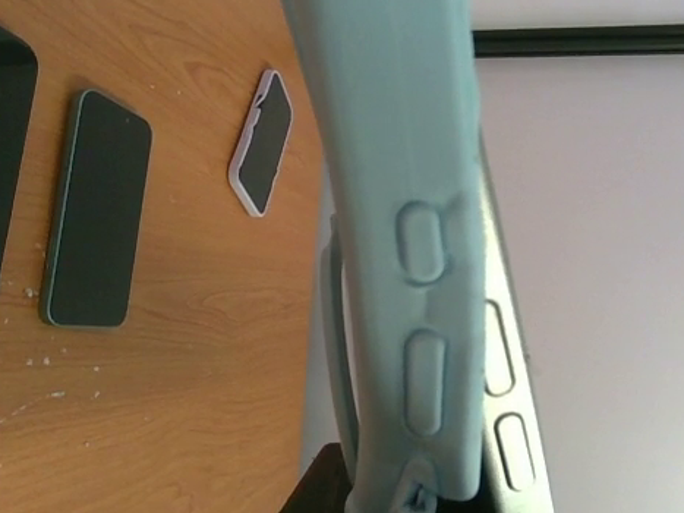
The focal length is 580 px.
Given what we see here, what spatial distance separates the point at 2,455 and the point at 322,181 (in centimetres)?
56.7

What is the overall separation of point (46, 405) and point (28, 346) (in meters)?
0.040

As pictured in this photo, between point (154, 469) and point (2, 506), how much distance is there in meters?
0.147

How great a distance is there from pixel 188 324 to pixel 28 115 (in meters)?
0.228

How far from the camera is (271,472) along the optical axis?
0.691 metres

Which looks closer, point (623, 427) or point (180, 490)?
point (180, 490)

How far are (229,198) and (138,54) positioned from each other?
17.0 cm

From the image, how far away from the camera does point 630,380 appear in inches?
28.75

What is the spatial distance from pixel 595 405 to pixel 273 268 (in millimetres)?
460

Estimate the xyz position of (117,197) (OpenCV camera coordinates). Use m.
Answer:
(-0.149, -0.039, 0.391)

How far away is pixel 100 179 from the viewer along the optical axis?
0.375m

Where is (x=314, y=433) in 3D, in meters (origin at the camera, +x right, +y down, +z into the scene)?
(-0.040, 0.255, 0.826)

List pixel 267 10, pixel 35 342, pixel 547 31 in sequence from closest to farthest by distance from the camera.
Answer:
pixel 35 342, pixel 267 10, pixel 547 31

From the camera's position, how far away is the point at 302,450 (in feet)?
2.676

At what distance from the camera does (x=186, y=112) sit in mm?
481

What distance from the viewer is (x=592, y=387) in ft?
2.437

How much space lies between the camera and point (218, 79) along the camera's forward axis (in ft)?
1.734

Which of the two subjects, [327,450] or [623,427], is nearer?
[327,450]

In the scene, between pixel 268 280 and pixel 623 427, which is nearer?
pixel 268 280

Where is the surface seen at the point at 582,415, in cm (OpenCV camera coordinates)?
(32.1, 21.2, 74.3)

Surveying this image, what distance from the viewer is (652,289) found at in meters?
0.733

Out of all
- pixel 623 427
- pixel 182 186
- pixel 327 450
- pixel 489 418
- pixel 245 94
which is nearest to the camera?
pixel 489 418

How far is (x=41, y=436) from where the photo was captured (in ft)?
1.136
